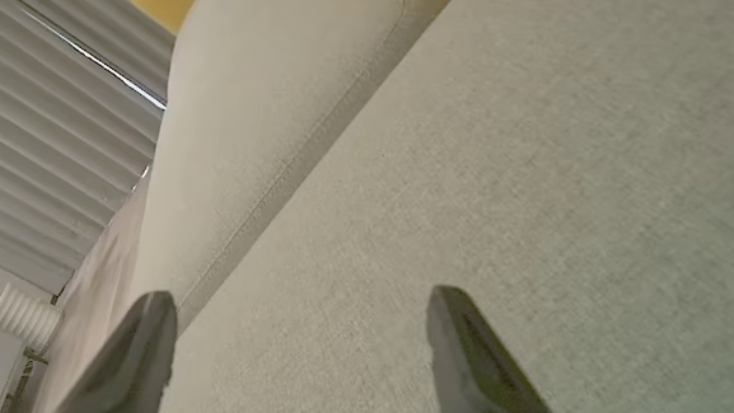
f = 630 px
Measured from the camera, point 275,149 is 65 centimetres away.
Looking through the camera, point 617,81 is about 23 centimetres away.
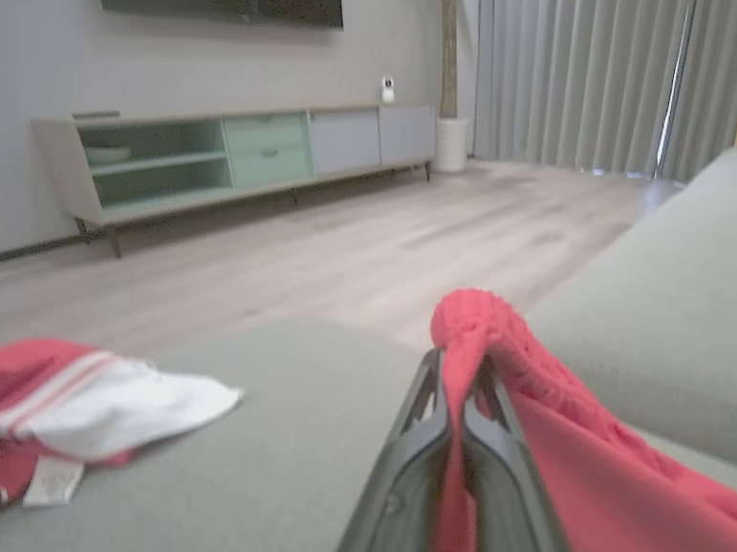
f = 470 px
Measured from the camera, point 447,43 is 325 centimetres away.
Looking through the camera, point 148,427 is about 34 centimetres away.
